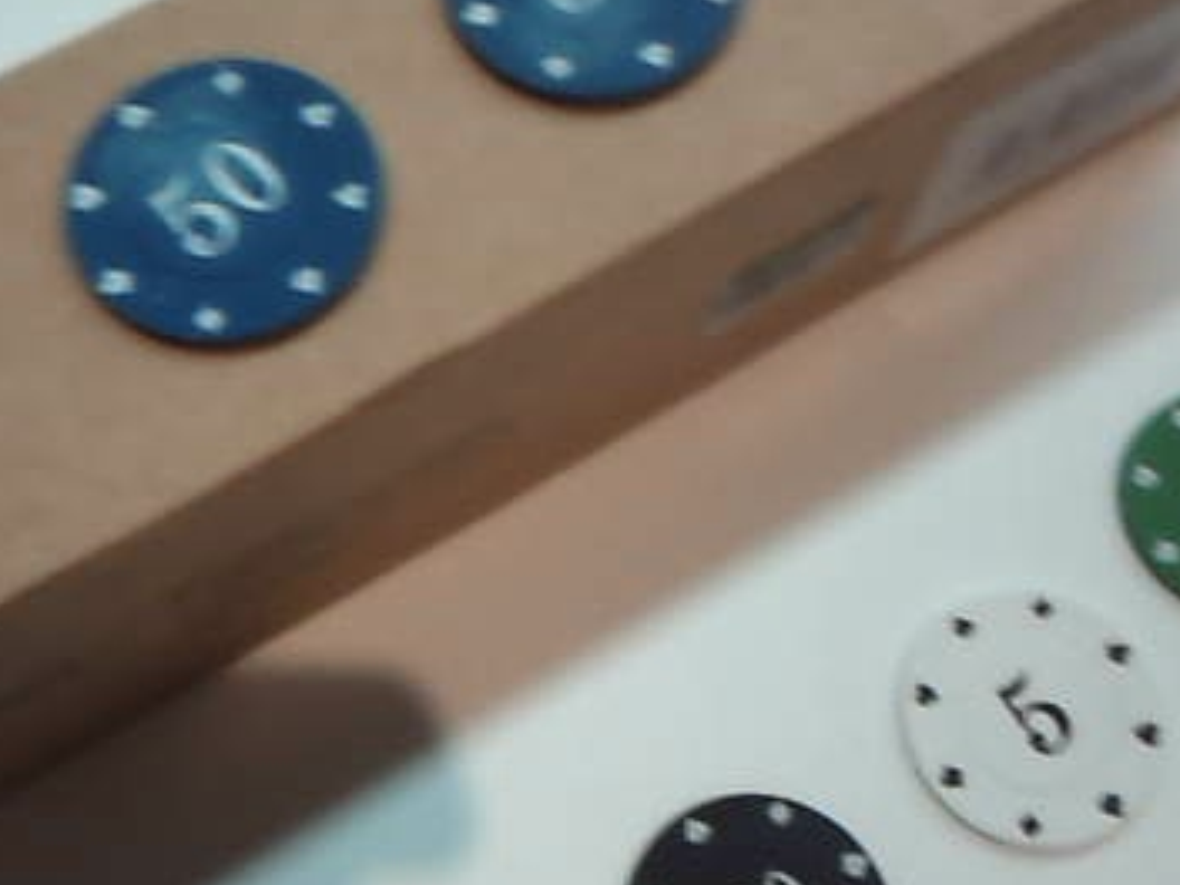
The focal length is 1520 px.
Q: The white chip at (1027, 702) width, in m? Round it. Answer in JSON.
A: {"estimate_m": 0.04}
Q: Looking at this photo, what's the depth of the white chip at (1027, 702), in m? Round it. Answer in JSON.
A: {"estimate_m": 0.23}
